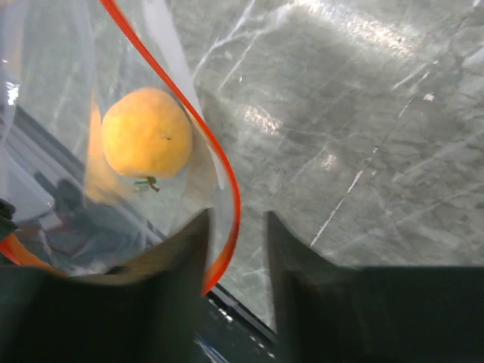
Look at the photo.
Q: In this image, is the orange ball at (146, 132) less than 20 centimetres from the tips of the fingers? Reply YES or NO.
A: YES
